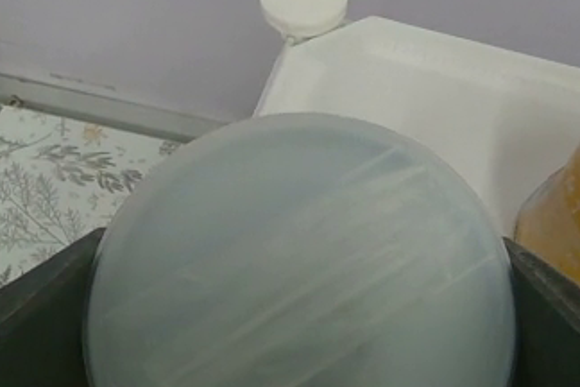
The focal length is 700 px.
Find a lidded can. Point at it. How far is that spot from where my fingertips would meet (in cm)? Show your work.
Where the fingertips would meet: pixel (295, 249), depth ≈ 14.9 cm
Lidded can: pixel (292, 260), depth ≈ 11.9 cm
Forward = object depth - fingertip depth = 11.9 - 14.9 = -3.0 cm
Right of the fingertips ≈ 0.0 cm
Down from the fingertips ≈ -0.2 cm
Total distance = √(forward² + right² + down²) = √((-3.0)² + 0.0² + (-0.2)²) = 3.0 cm
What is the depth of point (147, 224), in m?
0.124
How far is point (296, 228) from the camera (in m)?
0.122
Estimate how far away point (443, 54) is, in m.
0.274
